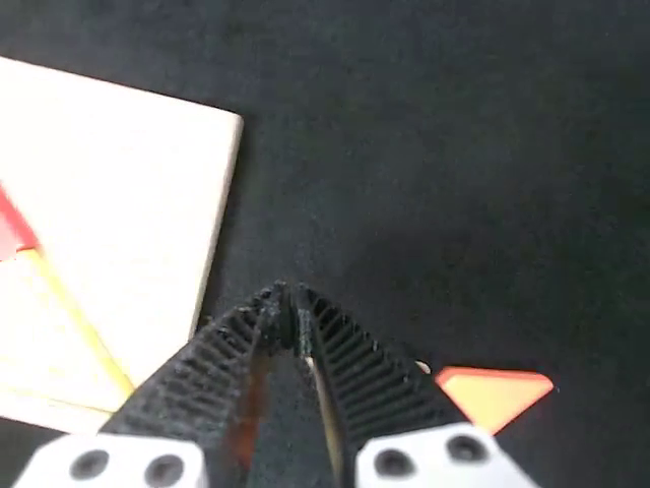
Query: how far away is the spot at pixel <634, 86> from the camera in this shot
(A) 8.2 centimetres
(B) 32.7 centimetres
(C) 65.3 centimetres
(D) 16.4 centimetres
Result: D
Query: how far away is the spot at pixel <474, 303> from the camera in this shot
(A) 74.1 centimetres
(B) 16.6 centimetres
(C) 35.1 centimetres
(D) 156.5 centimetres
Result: B
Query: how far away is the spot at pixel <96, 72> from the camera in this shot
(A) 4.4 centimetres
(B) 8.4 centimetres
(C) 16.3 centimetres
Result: C
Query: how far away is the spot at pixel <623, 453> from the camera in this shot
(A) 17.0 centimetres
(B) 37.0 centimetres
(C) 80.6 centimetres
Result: A
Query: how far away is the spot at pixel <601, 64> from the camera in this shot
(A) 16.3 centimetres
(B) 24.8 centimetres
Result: A
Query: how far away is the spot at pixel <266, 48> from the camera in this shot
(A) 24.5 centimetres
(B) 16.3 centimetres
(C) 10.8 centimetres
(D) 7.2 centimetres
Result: B
